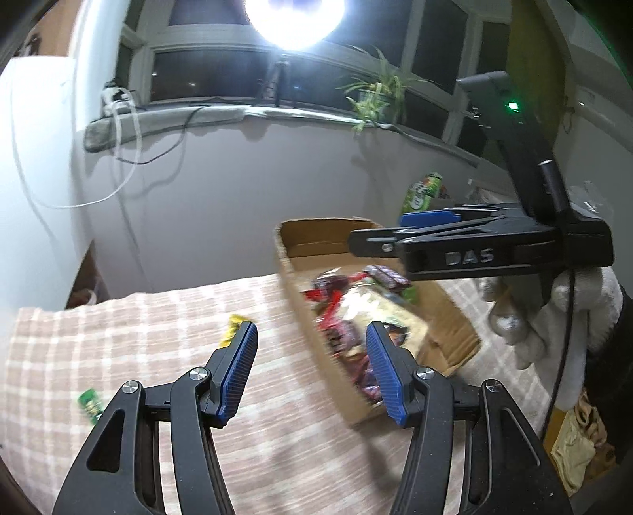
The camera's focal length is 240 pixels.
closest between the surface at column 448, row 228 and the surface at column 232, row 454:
surface at column 448, row 228
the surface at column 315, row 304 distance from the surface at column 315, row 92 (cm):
133.8
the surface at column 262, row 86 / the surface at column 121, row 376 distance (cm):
70.0
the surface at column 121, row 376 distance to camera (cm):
16.7
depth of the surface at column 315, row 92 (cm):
114.3
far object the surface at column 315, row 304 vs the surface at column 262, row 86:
surface at column 262, row 86
